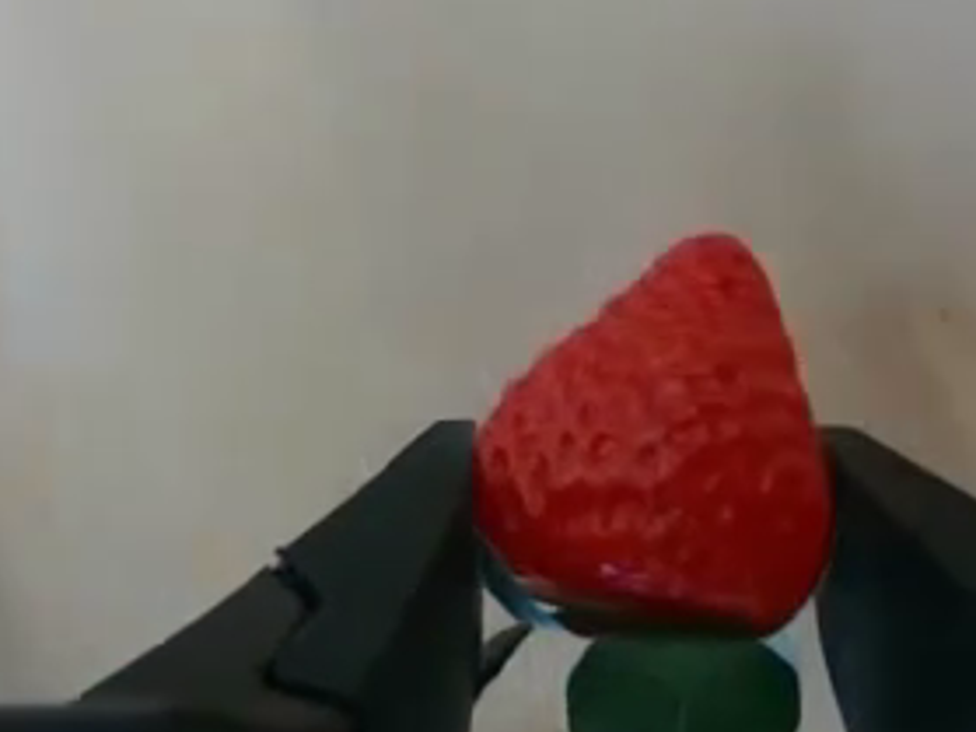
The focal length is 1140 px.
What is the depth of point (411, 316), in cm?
14.7
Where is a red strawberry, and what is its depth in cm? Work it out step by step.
Position in the image: (648, 453)
Opposite edges: (569, 338), (793, 611)
Size in the image = √((793 - 569)² + (611 - 338)²) = 353 px
Real size ≈ 2.8 cm
Distance from the camera = focal length × real size / size in the image = 1140 × 2.8 / 353 = 9.0 cm
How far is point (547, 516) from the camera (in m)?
0.09
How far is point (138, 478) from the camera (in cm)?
15.2
